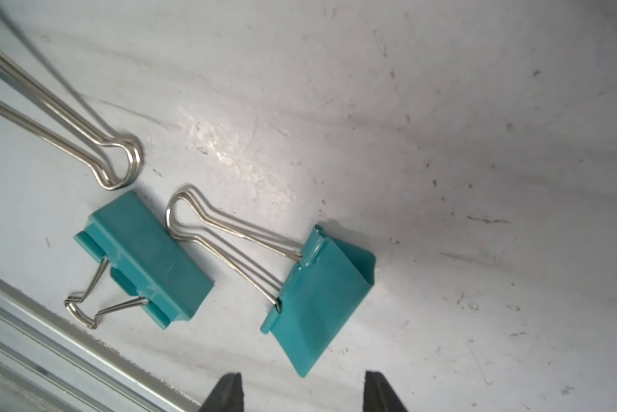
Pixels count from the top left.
To face the teal binder clip @ (330, 280) head-on, the hand should translate 0.01 meters right and 0.02 meters up.
